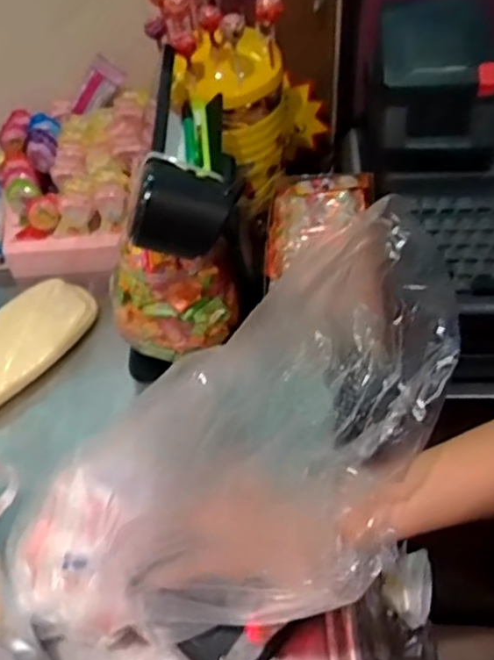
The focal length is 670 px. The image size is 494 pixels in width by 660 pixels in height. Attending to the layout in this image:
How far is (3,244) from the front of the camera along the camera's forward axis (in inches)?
34.03

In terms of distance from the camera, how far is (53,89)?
2.924 feet

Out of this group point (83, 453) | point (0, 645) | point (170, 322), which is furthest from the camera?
point (170, 322)

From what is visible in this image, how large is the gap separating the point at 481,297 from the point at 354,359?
0.251 m

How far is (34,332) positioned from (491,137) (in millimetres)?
562

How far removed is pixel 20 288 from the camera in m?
0.903

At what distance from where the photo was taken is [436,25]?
80.1 cm

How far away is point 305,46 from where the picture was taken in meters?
0.864

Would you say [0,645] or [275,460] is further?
[0,645]

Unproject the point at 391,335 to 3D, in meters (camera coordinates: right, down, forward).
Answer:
(0.094, 0.004, 0.437)

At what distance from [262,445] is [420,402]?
0.118 metres

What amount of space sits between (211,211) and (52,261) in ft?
1.209

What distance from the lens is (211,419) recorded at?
0.466 metres

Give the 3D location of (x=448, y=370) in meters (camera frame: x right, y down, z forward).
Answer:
(0.120, 0.024, 0.401)

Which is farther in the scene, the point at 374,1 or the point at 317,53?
the point at 374,1

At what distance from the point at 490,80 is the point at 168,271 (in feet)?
1.238

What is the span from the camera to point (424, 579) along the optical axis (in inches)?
25.47

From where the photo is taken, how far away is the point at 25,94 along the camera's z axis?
35.03 inches

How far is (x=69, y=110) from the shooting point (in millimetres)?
861

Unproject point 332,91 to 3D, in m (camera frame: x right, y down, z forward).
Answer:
(0.117, -0.325, 0.919)

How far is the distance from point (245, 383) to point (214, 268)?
0.256m

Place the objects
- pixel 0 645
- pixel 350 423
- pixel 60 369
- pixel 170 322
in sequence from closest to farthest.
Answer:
pixel 350 423, pixel 0 645, pixel 170 322, pixel 60 369

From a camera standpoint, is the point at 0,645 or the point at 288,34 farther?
the point at 288,34
